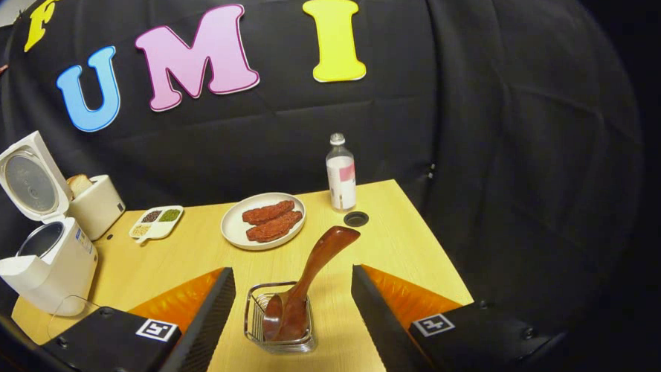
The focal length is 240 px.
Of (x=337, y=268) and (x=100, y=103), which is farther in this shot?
(x=100, y=103)

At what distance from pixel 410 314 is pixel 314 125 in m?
0.665

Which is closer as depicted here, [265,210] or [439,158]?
[265,210]

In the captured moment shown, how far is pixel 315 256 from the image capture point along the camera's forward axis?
228 mm

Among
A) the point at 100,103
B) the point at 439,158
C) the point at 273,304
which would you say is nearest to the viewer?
the point at 273,304

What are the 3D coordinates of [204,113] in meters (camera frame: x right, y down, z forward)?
(-0.363, -0.237, 0.593)

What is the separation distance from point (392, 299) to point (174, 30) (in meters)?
0.797

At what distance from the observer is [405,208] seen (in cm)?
53.2

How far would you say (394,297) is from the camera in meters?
0.109

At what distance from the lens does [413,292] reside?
0.112 meters

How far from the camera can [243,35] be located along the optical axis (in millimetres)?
499

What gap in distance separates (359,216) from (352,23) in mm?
611

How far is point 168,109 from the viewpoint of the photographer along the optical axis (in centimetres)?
55.6

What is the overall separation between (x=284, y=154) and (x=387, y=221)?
1.297 ft

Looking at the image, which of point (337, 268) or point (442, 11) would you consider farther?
point (442, 11)

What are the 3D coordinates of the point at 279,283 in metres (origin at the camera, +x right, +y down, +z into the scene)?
(-0.064, 0.154, 0.297)

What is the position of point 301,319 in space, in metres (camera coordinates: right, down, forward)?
(-0.024, 0.166, 0.220)

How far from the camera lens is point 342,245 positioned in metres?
0.222

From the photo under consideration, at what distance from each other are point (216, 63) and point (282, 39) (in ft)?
0.659

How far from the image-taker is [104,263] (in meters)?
0.381

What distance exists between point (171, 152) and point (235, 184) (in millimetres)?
249

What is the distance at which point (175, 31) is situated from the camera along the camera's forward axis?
0.429 metres

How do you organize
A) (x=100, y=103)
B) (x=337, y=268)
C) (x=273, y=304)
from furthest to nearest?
(x=100, y=103) > (x=337, y=268) > (x=273, y=304)
